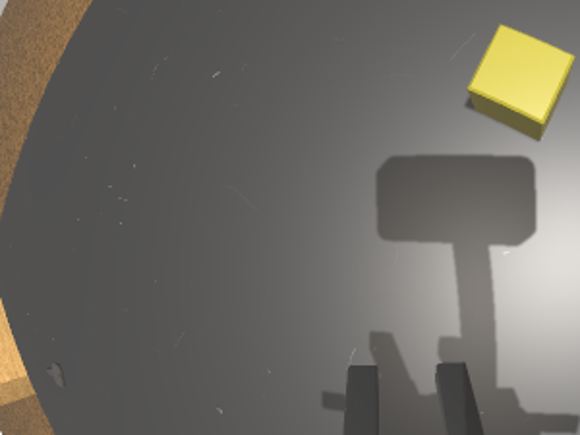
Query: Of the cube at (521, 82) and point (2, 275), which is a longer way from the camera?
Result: Point (2, 275)
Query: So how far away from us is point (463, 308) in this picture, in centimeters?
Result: 15.9 cm
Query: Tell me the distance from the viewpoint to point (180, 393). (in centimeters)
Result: 25.8 cm
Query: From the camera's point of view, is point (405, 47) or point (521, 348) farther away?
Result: Point (405, 47)
